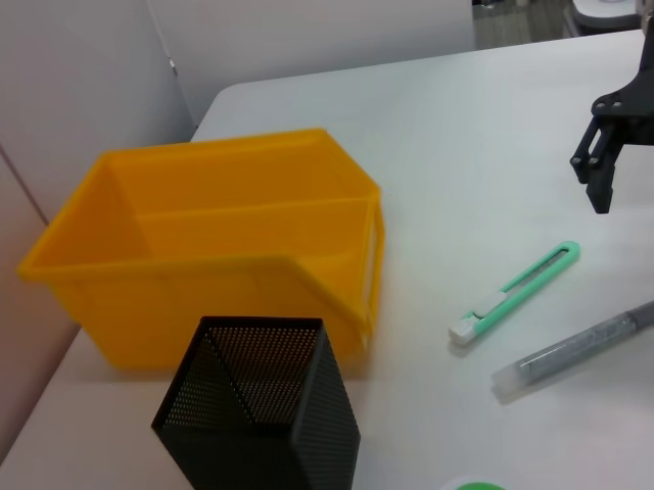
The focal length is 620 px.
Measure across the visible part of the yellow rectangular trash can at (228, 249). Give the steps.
Actual size ~ 25.0 cm
Edge pixels: (24, 260), (383, 242)
Size in the image = sqrt((383 - 24)**2 + (260 - 242)**2) = 359 px
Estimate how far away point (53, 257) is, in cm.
42.1
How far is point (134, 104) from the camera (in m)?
0.710
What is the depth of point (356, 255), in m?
0.507
